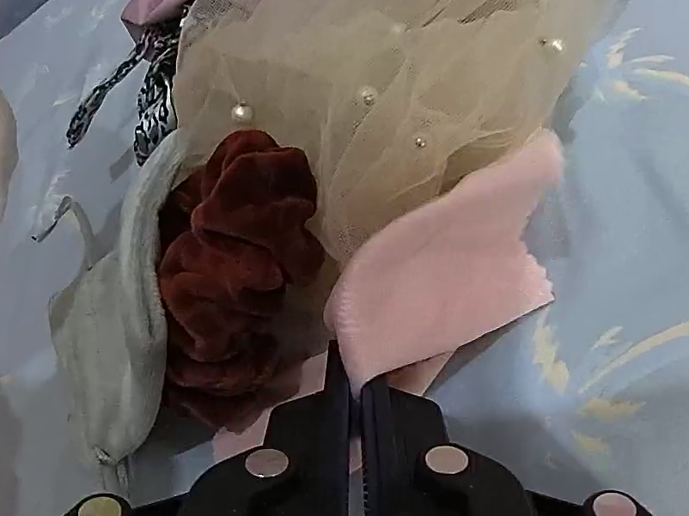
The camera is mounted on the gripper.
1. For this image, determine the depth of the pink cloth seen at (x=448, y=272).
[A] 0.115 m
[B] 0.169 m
A
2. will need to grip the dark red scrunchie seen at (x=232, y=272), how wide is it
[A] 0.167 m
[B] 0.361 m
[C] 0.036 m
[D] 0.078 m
C
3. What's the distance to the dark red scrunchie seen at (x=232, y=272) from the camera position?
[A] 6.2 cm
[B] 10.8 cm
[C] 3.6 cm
B
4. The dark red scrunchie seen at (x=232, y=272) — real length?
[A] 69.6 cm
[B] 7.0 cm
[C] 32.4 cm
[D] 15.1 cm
B
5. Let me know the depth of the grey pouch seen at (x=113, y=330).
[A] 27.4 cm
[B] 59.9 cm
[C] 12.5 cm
C
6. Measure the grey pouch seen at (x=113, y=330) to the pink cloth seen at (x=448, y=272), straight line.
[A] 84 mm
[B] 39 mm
A
